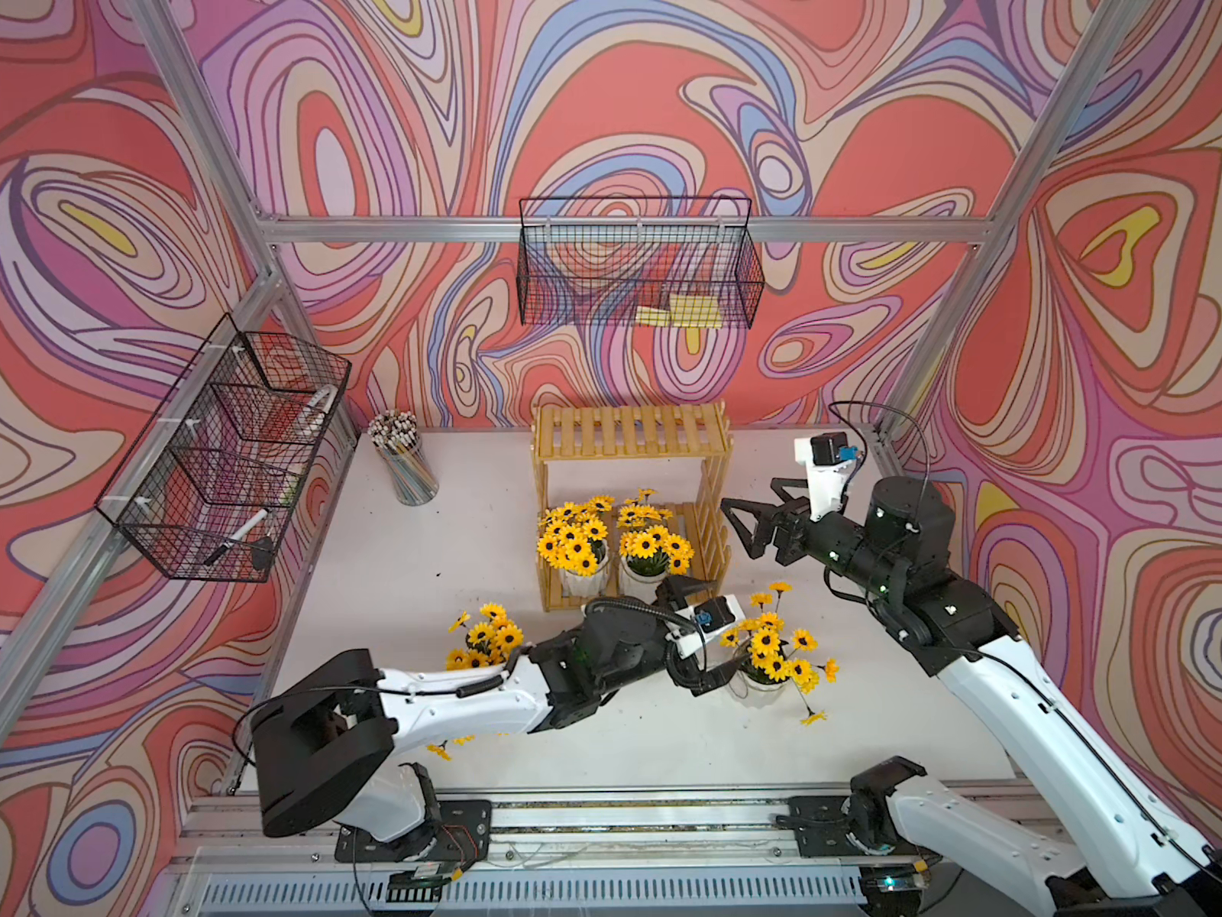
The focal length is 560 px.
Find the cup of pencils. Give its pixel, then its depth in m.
(403, 435), 0.964 m
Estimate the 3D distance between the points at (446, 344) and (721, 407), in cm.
56.9
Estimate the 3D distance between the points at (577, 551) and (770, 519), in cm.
31.1
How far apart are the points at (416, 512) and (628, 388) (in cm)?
50.6
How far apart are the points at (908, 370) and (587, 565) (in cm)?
81.3
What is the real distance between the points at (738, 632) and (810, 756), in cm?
21.3
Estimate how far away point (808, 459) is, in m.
0.60
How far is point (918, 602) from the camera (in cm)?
51.6
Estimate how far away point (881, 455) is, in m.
1.22
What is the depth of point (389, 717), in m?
0.44
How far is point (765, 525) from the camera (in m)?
0.60
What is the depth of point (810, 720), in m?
0.76
